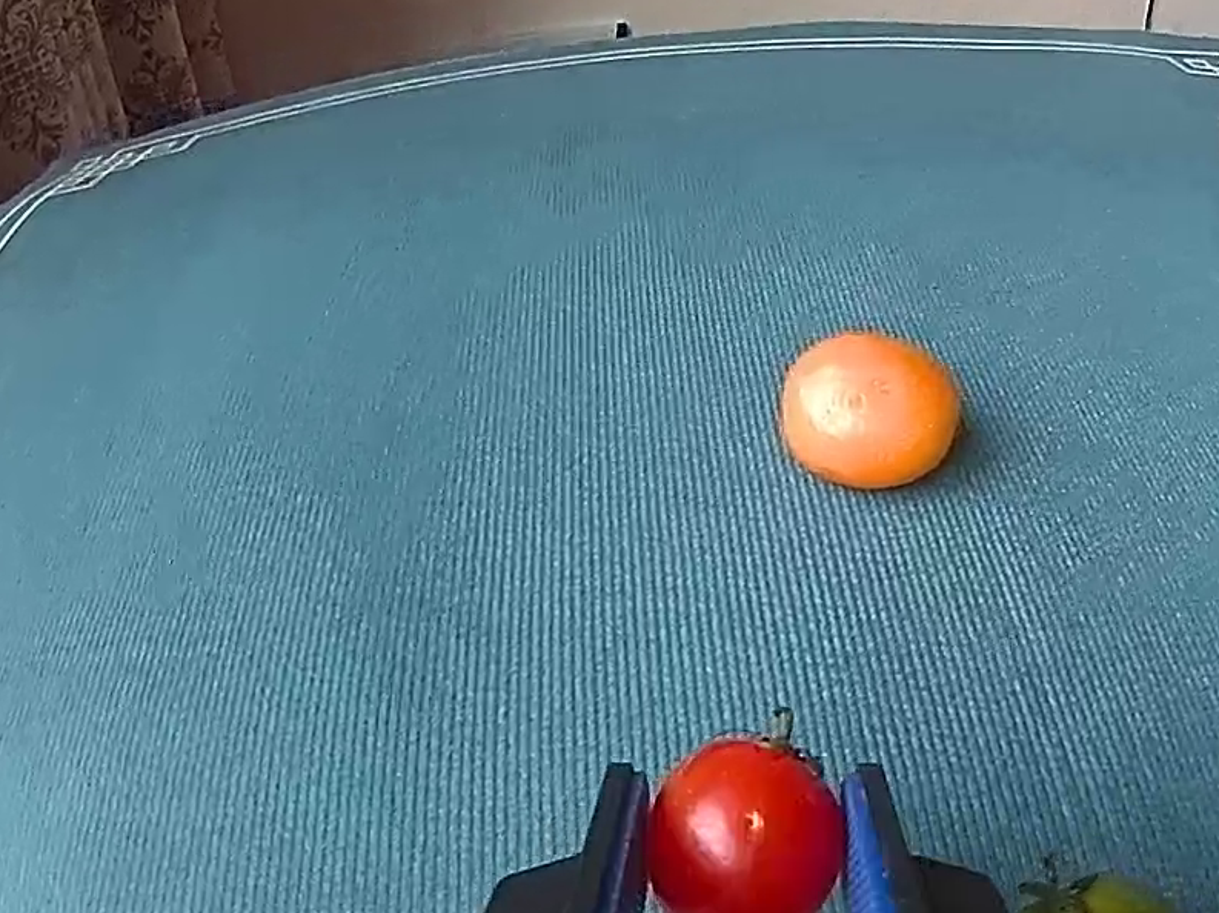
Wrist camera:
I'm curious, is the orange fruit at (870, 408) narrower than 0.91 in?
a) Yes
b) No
b)
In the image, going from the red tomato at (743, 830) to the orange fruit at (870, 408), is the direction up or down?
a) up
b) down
a)
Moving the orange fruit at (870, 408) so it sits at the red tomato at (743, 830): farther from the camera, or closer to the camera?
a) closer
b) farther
a)
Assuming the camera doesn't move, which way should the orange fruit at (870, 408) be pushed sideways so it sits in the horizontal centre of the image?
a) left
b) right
a)
